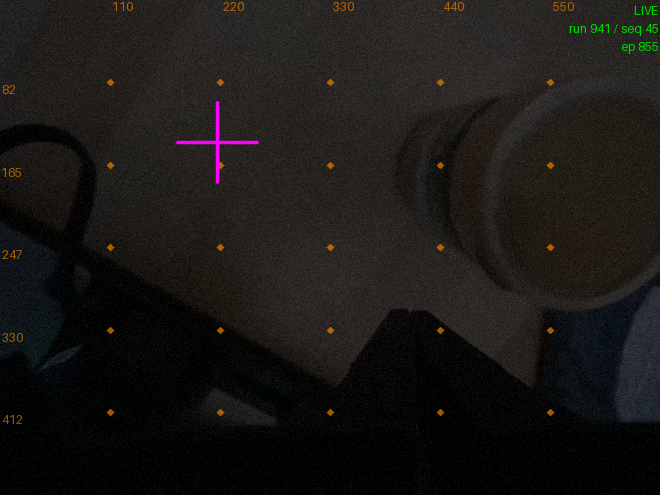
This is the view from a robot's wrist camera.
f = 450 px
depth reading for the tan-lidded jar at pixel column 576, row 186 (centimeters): 10
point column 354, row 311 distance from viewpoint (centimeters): 22
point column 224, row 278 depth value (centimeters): 22
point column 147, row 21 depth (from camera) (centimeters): 19
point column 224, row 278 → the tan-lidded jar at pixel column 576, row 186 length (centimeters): 16
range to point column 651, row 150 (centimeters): 10
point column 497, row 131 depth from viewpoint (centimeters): 10
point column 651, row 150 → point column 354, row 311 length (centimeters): 15
